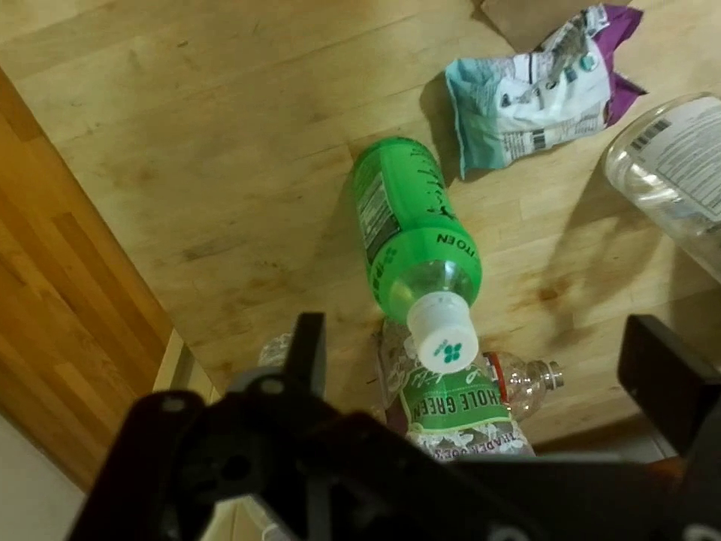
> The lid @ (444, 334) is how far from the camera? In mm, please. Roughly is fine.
258
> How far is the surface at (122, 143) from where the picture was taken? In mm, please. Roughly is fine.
409
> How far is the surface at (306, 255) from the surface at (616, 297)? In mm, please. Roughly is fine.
299
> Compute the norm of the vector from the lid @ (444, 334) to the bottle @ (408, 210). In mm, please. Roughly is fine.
88
